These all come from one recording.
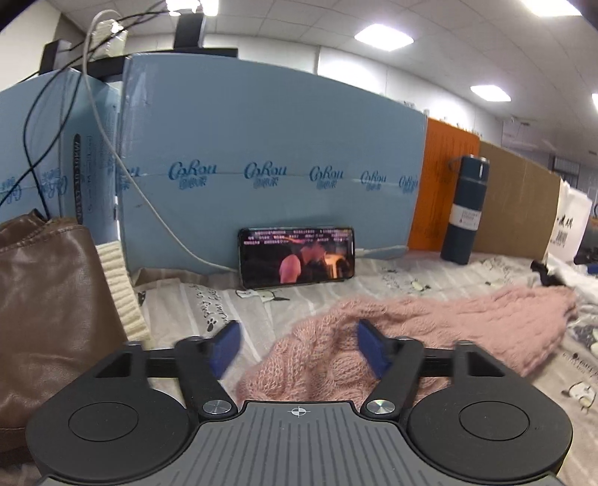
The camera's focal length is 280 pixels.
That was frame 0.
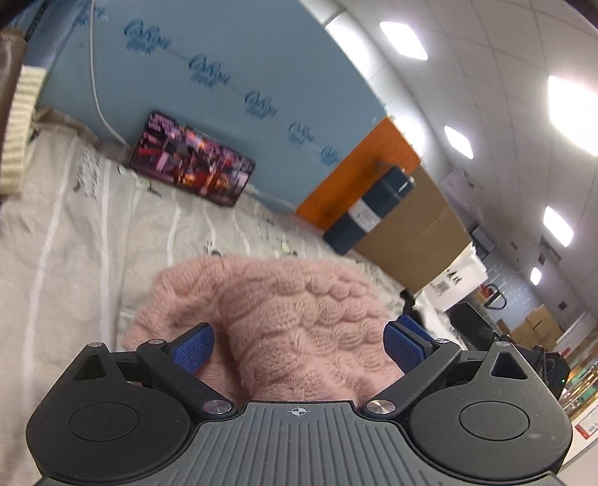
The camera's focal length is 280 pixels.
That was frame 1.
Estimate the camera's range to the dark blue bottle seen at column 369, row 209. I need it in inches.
21.8 inches.
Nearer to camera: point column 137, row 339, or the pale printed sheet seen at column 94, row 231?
Point column 137, row 339.
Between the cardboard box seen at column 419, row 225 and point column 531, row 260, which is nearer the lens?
The cardboard box seen at column 419, row 225.
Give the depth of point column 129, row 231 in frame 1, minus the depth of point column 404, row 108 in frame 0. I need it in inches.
-7.9 inches.
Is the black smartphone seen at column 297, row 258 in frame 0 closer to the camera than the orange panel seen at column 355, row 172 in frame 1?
Yep.
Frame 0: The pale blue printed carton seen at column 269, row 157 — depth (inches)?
12.6 inches.
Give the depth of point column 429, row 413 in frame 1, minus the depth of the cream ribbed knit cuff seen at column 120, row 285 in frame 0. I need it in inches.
-6.2 inches.
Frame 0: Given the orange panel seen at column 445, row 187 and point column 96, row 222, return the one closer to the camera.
Point column 96, row 222.
